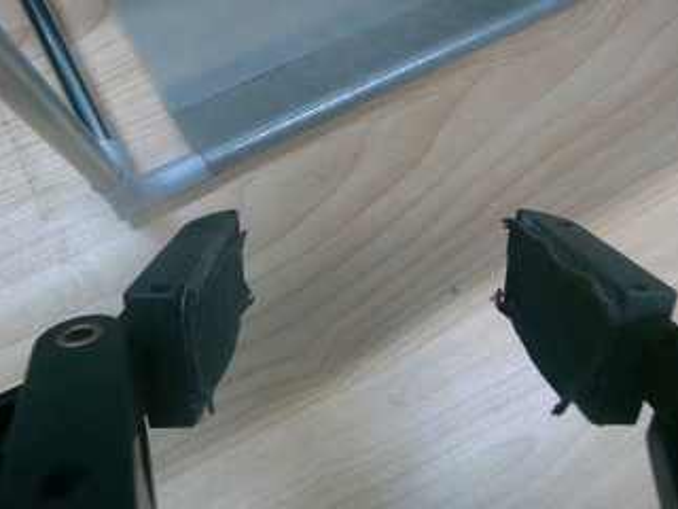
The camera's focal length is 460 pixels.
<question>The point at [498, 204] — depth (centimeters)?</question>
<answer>18.3 cm.</answer>
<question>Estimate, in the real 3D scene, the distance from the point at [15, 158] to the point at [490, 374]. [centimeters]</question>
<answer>19.2 cm.</answer>
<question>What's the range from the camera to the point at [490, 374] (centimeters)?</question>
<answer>16.7 cm.</answer>
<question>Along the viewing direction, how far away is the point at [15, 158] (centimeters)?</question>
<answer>17.1 cm.</answer>
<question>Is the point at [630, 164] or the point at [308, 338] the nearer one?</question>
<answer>The point at [308, 338].</answer>
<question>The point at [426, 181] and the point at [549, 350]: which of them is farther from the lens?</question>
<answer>The point at [426, 181].</answer>
